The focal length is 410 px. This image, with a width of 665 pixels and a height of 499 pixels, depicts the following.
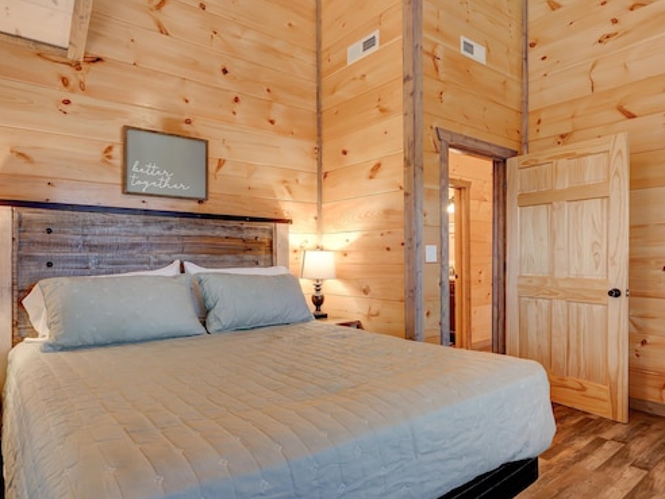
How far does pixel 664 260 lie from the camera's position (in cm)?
298

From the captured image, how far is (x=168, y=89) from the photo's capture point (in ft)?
9.04

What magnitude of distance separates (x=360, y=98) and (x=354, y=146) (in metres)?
0.36

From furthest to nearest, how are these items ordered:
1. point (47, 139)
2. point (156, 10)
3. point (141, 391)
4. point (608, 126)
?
point (608, 126), point (156, 10), point (47, 139), point (141, 391)

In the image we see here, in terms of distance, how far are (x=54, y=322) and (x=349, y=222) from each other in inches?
84.2

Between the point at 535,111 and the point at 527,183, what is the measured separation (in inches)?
29.4

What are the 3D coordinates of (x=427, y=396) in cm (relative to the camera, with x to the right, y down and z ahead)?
(29, 45, 129)

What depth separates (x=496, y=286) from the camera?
362 cm

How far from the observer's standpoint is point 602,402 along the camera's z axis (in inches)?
115

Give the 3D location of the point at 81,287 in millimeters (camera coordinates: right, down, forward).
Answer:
(-1228, 185, 1910)

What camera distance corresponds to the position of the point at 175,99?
2783 millimetres

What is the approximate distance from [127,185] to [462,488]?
2.38 metres

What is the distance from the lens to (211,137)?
2946mm

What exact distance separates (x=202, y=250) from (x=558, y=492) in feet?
7.69

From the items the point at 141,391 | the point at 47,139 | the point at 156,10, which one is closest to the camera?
the point at 141,391

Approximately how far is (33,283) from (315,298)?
6.13 ft

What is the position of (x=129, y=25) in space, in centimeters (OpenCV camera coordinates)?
(-132, -145, 260)

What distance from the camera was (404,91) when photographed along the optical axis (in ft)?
9.43

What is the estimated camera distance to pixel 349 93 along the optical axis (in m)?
3.33

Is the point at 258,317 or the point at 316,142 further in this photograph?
the point at 316,142

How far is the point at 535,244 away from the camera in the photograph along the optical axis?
3.33 m

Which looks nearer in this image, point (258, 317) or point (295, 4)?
point (258, 317)

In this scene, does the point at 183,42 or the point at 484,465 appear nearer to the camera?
the point at 484,465
